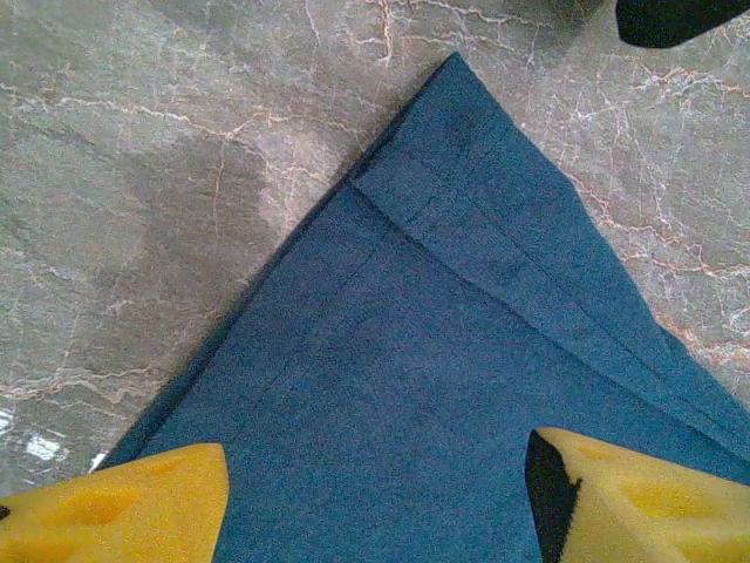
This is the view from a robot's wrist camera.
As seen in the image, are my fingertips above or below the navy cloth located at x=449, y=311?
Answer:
Below
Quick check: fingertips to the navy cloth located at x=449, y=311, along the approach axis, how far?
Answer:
6.0cm
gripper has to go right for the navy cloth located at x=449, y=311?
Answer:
Yes
